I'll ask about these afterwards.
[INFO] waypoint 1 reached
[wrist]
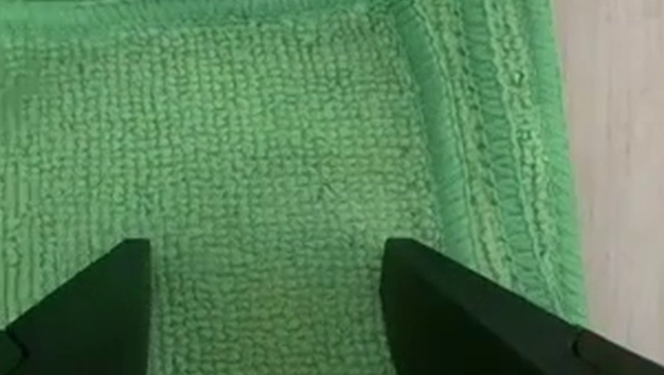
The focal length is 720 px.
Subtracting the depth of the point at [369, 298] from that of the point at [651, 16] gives 2.3 centimeters.
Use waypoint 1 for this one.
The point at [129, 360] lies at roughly 8.5 centimeters from the camera.
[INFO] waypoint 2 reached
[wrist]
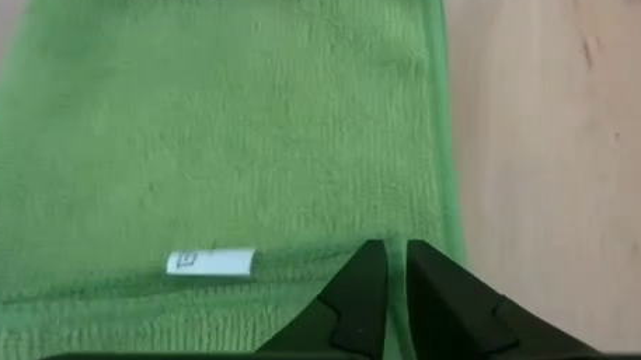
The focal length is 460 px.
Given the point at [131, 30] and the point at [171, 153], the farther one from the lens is the point at [131, 30].
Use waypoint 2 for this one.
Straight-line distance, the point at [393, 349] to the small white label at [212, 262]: 5.3 centimeters.
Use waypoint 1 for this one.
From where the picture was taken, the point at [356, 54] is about 12.4 centimeters away.
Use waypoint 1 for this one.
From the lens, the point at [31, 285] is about 10.8 centimeters away.
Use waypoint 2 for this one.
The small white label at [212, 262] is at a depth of 12.7 centimeters.
